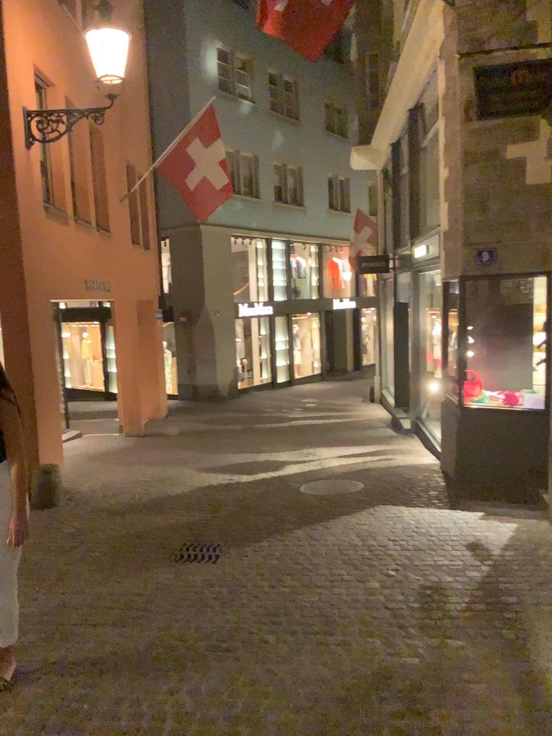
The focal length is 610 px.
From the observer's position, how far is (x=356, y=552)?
456 cm

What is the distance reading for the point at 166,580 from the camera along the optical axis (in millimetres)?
4137

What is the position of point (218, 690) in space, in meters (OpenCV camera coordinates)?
(-0.26, 1.52, 2.81)

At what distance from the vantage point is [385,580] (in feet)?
13.1

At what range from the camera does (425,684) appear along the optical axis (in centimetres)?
280

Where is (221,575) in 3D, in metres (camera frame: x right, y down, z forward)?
(-0.37, 1.48, 4.22)

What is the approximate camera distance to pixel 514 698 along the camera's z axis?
267cm

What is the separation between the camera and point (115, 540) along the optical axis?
196 inches

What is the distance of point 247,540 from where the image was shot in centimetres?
492

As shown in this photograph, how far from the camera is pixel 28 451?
2932mm

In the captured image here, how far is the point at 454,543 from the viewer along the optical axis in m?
4.68

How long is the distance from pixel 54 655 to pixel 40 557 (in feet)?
5.09

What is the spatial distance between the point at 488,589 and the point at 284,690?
165 centimetres

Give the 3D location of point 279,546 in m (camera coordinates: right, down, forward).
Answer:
(0.03, 1.45, 4.76)
